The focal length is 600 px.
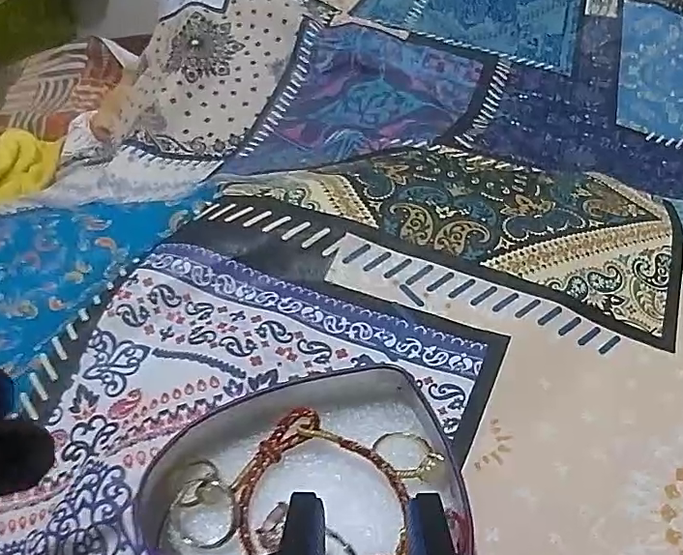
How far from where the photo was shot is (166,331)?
258 mm

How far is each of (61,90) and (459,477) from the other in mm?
1079

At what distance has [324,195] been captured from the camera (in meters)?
0.30

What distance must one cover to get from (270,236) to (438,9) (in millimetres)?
503

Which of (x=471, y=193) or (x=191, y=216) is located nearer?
(x=471, y=193)

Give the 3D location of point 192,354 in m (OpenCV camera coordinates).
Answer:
(-0.062, 0.031, 0.242)

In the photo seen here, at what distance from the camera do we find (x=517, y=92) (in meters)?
0.56

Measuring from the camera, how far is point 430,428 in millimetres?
182

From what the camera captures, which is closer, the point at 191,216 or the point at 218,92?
the point at 191,216

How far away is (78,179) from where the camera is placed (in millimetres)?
573

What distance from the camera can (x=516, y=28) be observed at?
2.054 ft

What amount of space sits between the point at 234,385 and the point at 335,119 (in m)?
0.35

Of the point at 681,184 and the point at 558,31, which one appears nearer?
the point at 681,184

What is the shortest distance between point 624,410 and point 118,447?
201 millimetres

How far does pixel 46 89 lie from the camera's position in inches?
39.71

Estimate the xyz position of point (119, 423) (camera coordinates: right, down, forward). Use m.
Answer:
(-0.090, 0.057, 0.225)

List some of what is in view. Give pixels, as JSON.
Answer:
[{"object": "bracelet", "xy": [277, 449]}]

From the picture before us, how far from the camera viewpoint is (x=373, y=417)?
0.643 feet
